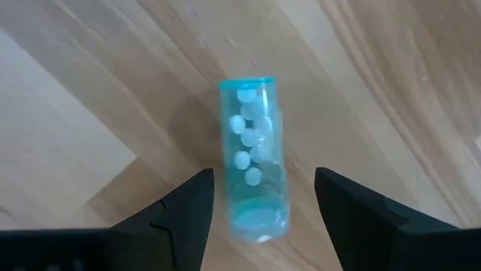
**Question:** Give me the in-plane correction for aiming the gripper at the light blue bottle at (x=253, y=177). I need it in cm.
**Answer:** 0.7 to the left, then 0.5 up

